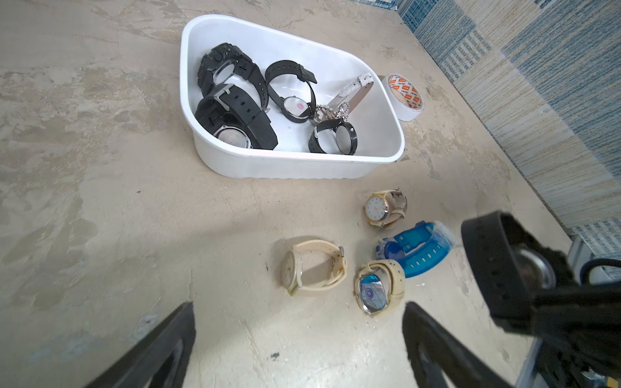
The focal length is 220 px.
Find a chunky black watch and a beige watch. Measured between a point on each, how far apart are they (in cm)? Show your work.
Chunky black watch: at (296, 109), depth: about 29.4 cm
Beige watch: at (292, 264), depth: about 18.8 cm
Difference in the image plane: about 16.1 cm
Depth difference = 29.4 - 18.8 = 10.6 cm
Total distance = sqrt(difference in the image plane^2 + depth difference^2) = sqrt(16.1^2 + 10.6^2) = 19.3 cm
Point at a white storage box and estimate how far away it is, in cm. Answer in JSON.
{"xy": [268, 45], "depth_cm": 25.9}
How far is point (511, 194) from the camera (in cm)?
44.2
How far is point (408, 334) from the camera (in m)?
0.091
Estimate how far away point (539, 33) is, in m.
0.451
